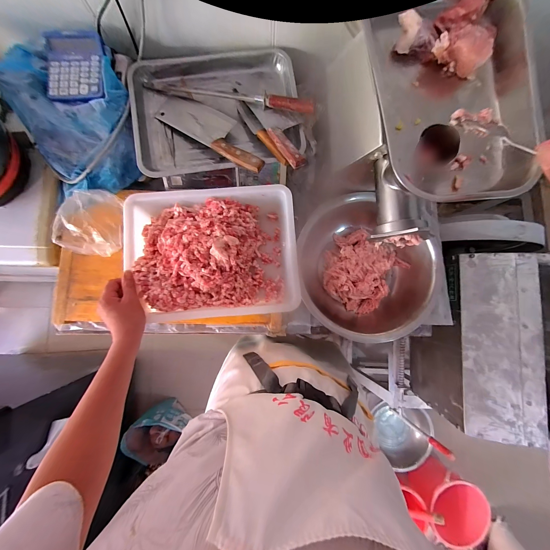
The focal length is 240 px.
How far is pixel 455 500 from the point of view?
1.42m

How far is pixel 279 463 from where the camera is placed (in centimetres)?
23.1

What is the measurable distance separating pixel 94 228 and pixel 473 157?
741 mm

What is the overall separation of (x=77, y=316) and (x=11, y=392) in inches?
39.99

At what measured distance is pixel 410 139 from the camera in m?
0.33

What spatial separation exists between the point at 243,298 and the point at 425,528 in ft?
5.37

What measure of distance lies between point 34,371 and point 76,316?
937 millimetres

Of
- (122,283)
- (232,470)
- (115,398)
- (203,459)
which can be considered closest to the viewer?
(232,470)

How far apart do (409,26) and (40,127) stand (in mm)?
753

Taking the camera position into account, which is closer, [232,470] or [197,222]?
[232,470]

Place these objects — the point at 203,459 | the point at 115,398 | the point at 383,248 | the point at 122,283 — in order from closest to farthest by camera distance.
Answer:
the point at 203,459
the point at 115,398
the point at 122,283
the point at 383,248

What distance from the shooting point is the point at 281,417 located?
30.6 centimetres

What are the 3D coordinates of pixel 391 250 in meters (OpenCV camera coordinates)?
(0.328, -0.068, 0.669)

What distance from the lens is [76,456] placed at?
33.3cm

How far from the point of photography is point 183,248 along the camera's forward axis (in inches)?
19.25

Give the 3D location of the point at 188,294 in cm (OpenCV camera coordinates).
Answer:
(-19.0, 4.3, 51.8)

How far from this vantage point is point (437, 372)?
81.1 cm

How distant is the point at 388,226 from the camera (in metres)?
0.43

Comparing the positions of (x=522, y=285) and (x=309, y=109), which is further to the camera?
(x=522, y=285)

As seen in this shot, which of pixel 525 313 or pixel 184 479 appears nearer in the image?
pixel 184 479

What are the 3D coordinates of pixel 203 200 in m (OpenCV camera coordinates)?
(-0.169, -0.176, 0.562)

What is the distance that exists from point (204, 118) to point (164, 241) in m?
0.33

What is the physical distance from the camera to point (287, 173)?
67.1 centimetres
